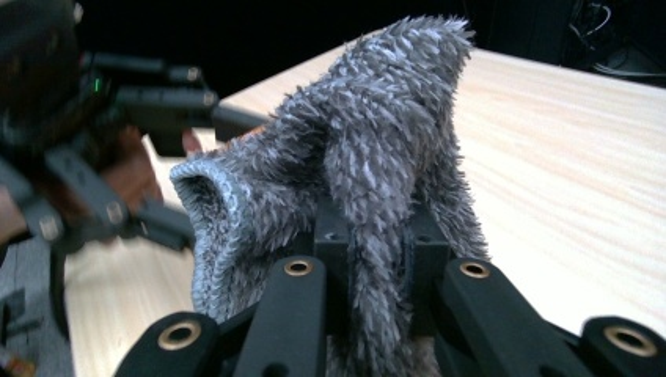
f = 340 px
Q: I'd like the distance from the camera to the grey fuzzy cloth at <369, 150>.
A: About 8.0 centimeters.
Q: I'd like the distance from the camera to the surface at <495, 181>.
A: About 31.3 centimeters.
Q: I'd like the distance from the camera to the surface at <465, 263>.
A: About 7.1 centimeters.
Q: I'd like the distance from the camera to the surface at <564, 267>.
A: About 24.0 centimeters.
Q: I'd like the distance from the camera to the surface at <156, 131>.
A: About 19.0 centimeters.
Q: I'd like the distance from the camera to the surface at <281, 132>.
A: About 9.0 centimeters.
